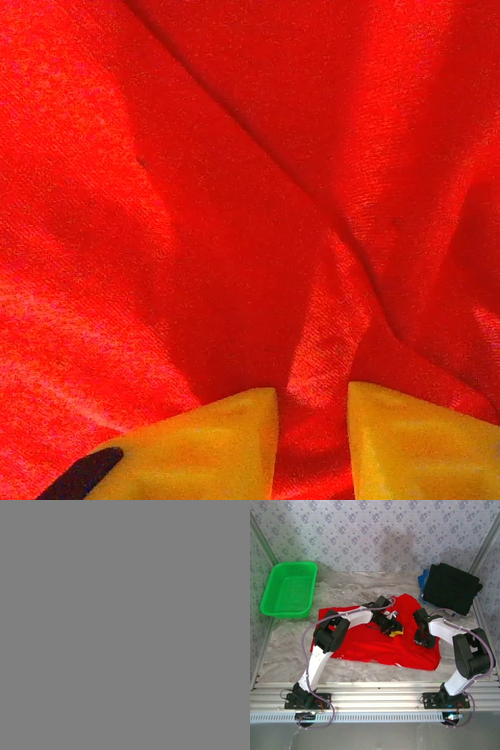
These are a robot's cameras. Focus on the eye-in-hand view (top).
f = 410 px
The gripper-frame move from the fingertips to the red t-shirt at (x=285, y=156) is 0.2in to the left, 2.1in up and 0.6in forward.
